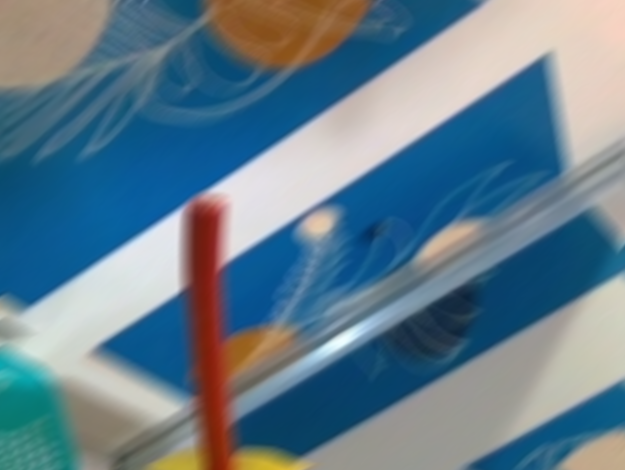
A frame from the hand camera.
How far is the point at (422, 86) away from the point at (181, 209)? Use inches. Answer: 10.9
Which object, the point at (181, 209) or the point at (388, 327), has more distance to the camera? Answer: point at (388, 327)
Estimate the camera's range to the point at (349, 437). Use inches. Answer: 39.8
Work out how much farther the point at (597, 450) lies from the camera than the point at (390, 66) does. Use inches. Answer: 7.3
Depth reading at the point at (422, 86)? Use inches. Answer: 30.3
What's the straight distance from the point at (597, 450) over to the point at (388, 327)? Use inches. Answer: 11.6
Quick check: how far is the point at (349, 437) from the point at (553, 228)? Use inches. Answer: 15.5
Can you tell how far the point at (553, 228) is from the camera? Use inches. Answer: 41.1
